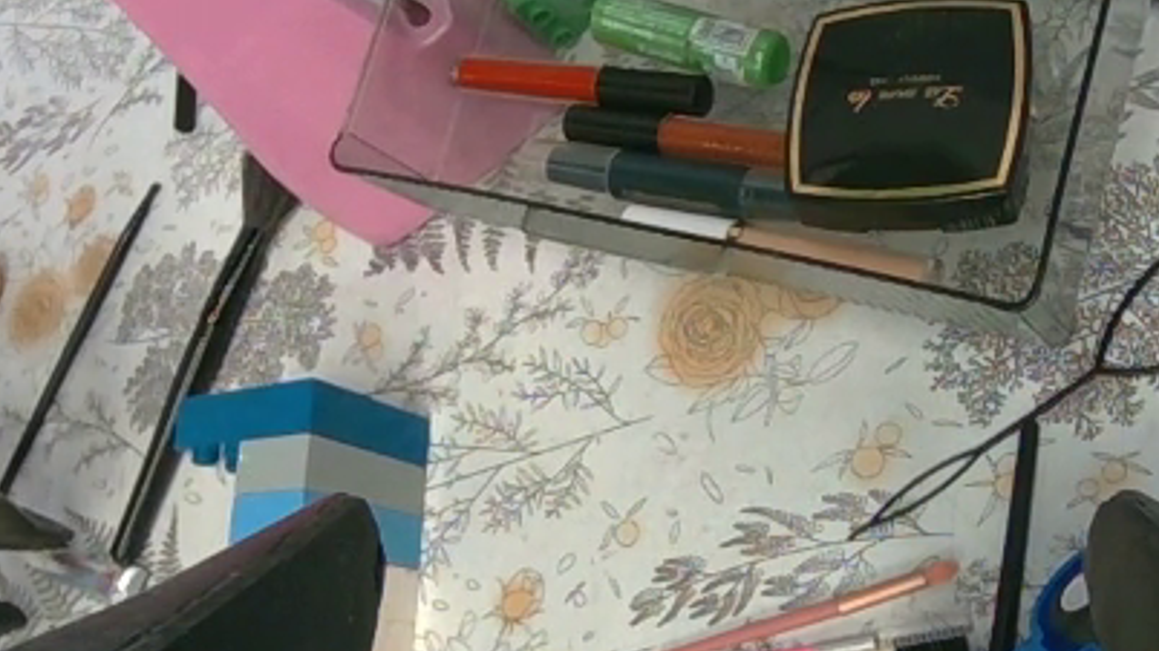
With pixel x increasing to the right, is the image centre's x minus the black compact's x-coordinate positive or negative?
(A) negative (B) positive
A
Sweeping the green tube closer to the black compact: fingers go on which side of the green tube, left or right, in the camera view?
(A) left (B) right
A
